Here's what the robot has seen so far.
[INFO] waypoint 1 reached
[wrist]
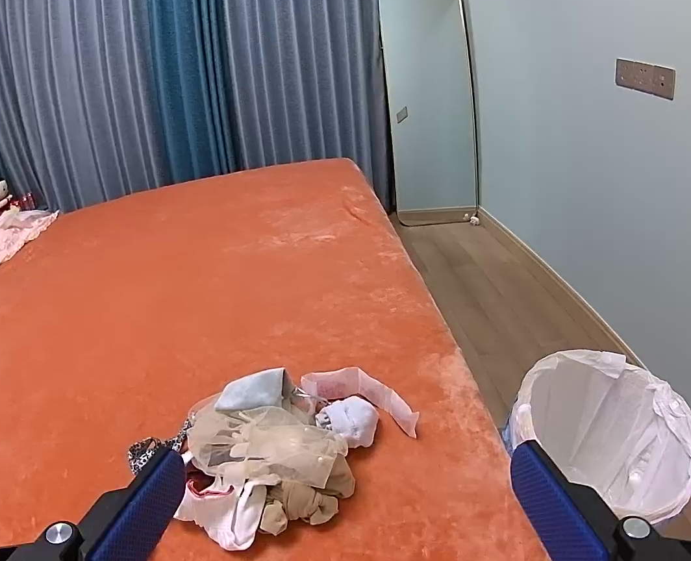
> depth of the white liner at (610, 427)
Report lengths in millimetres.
448mm.
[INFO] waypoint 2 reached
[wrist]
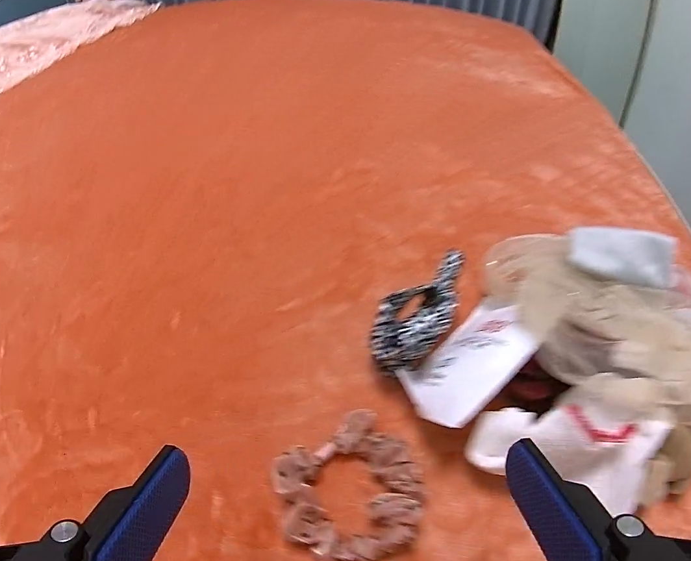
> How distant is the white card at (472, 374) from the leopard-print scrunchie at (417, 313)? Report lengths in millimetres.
42mm.
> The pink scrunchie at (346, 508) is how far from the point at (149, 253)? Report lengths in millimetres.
227mm.
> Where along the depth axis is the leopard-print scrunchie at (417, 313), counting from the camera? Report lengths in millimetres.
203mm.
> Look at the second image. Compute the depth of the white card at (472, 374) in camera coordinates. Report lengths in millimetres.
182mm.
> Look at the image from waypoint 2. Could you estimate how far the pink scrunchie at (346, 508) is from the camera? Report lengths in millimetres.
167mm.
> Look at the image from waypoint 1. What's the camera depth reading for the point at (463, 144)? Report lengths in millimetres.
2109mm.
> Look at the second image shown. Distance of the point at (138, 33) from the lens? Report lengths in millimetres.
900mm.
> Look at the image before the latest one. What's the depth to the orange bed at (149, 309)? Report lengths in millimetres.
700mm.
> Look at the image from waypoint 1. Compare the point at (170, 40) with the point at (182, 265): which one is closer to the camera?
The point at (182, 265).
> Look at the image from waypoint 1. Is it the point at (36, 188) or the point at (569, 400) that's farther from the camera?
The point at (36, 188).
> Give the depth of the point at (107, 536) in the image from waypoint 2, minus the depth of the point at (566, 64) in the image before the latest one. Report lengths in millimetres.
-1101mm.
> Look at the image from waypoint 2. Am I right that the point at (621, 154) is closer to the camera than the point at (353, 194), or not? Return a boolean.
False
